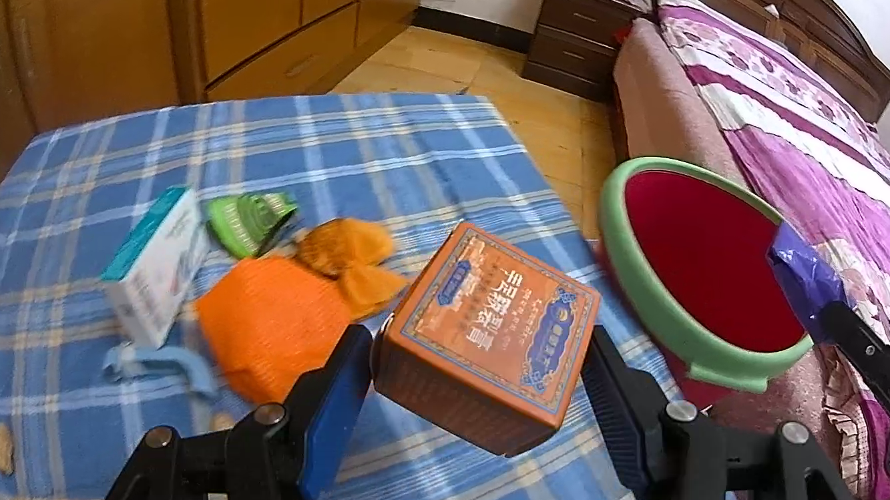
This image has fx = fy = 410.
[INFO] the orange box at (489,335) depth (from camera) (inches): 4
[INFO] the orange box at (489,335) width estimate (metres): 0.05
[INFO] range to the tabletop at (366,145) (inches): 14
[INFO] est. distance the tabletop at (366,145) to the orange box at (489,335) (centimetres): 29
